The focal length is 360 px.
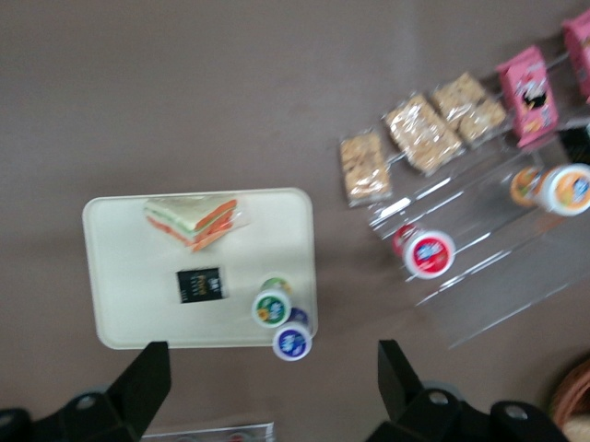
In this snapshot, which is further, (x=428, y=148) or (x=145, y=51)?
(x=145, y=51)

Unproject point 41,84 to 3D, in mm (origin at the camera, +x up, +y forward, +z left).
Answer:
(223, 570, 417)

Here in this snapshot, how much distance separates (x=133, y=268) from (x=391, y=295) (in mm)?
442

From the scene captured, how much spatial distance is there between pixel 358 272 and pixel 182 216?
29.5cm

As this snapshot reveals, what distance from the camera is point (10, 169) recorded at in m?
0.591

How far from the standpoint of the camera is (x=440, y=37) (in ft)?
1.774

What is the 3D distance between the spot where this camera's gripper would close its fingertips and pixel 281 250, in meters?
0.438

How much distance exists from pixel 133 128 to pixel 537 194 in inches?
23.15

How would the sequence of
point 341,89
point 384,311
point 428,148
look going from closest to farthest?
1. point 428,148
2. point 341,89
3. point 384,311

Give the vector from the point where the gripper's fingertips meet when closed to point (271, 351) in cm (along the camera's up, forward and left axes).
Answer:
(-17.4, 46.5, 3.8)

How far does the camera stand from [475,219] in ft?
1.889

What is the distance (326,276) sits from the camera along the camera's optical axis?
59.8 centimetres

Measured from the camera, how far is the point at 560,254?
58.0cm

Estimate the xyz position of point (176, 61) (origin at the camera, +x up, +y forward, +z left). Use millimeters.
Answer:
(254, 559, 194)

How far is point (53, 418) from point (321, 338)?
0.550 m

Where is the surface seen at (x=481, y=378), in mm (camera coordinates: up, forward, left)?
(-273, 614, -318)

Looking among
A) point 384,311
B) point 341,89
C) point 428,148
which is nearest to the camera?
point 428,148

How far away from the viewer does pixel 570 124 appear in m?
0.454

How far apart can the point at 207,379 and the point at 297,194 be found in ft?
1.204

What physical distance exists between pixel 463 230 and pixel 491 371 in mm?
257

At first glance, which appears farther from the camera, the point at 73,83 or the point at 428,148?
the point at 73,83

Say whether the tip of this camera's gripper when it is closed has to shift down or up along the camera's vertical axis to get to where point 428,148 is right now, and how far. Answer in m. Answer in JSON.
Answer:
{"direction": "up", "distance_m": 0.161}

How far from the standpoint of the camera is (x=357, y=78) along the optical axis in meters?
0.553

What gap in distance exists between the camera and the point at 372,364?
617 millimetres

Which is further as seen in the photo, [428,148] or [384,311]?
[384,311]

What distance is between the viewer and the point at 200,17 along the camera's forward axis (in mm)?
549

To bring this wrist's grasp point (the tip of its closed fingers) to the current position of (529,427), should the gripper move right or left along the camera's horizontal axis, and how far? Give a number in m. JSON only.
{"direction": "right", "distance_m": 0.064}
